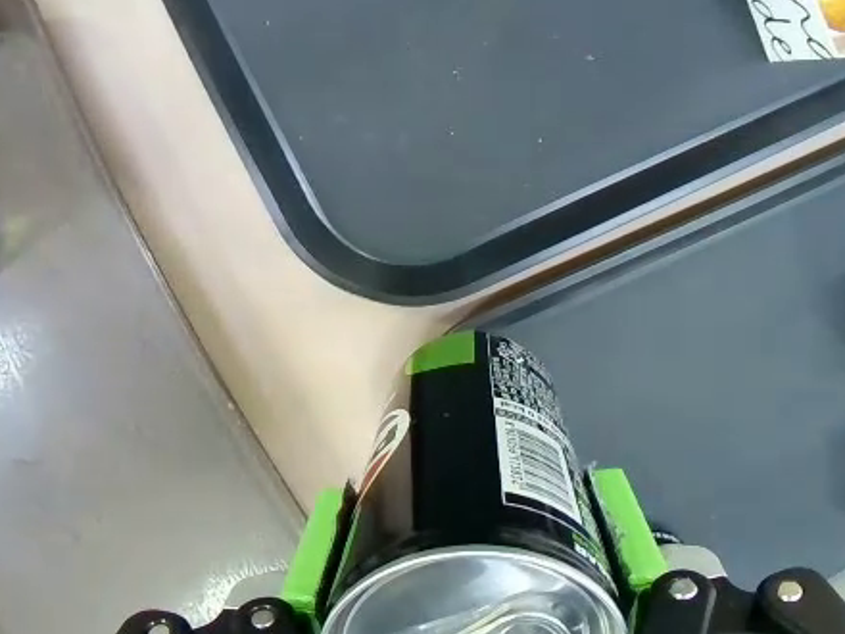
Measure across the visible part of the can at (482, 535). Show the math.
True size ≈ 4.4 cm
Opposite edges: (347, 539), (600, 532)
Size in pixels = √((600 − 347)² + (539 − 532)²) = 253 px
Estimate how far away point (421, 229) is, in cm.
27.9
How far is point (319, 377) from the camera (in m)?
0.301
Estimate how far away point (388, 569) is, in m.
0.099
